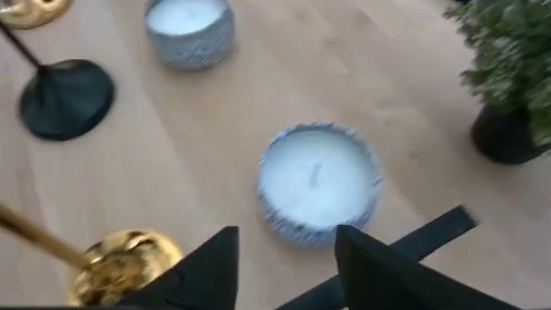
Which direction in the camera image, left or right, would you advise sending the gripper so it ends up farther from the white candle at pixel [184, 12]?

right

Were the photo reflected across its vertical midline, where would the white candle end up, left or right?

right

